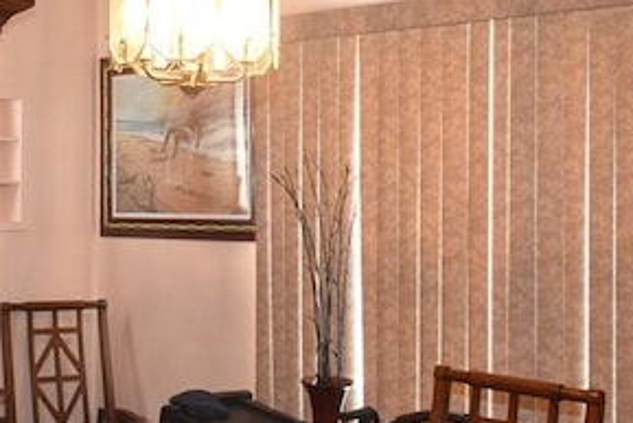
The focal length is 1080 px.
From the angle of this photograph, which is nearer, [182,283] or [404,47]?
[404,47]

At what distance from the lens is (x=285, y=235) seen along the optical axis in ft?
13.4

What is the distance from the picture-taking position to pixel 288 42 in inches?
161

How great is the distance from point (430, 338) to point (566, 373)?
0.48 metres

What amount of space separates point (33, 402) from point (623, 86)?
2.53 meters

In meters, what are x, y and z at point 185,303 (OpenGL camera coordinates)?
(-0.55, -0.38, -4.47)

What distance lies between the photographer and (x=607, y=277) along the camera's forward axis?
3.41 m

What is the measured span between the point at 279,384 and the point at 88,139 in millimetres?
1463

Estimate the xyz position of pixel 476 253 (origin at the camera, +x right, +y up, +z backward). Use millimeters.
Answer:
(523, -136, -3655)

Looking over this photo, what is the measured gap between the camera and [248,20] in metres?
2.38

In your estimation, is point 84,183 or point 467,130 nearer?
point 467,130

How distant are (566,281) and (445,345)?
47 centimetres

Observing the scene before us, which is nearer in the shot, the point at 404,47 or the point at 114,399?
the point at 404,47

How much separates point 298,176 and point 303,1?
2.23 ft

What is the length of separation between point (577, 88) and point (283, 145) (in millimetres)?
1138

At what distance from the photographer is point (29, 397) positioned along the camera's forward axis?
14.5ft

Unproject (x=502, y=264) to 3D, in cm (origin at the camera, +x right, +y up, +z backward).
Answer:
(60, -17, -361)

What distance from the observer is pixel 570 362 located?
3476 mm

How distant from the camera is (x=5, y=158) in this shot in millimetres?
4429

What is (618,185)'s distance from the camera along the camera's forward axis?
11.1ft

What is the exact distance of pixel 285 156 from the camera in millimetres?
4091
